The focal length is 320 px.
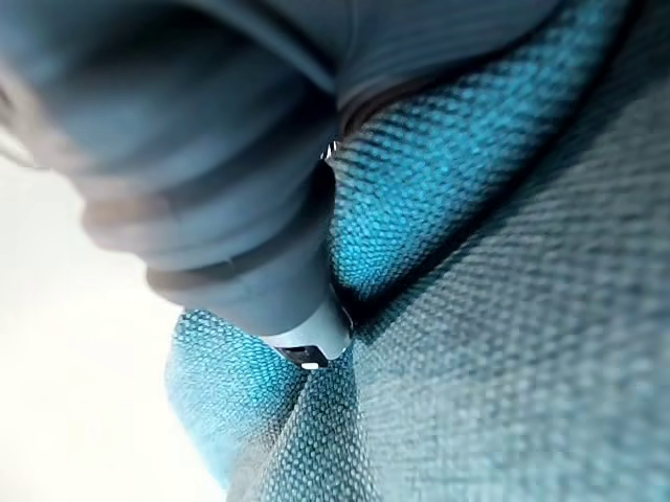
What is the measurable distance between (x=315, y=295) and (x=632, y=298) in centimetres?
6.0

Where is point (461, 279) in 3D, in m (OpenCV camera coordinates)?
(0.031, 0.004, 0.075)

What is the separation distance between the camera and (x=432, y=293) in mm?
80

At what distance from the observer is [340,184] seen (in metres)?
0.081

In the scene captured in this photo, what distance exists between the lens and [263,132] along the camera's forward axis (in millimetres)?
51

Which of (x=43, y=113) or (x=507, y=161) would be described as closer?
(x=43, y=113)

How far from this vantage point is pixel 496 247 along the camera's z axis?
70 millimetres

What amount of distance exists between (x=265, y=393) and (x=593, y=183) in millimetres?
111

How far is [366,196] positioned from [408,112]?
0.021 meters

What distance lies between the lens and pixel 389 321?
90 mm

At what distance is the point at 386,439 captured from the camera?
80mm

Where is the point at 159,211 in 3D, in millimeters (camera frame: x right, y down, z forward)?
(-29, -9, 53)

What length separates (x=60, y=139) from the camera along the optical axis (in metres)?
0.043

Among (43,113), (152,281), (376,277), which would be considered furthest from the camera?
(376,277)

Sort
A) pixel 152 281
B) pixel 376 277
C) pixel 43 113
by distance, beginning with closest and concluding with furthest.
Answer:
pixel 43 113
pixel 152 281
pixel 376 277

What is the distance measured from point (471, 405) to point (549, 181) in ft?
0.156

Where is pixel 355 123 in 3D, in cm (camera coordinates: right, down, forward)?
(0.7, -3.4, 7.7)

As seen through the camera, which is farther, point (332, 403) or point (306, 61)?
point (332, 403)

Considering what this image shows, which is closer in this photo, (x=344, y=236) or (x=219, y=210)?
(x=219, y=210)

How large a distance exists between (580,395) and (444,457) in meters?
0.030

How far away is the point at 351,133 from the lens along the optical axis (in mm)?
78

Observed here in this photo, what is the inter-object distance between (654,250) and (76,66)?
0.260ft

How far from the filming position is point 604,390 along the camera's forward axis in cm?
4.4
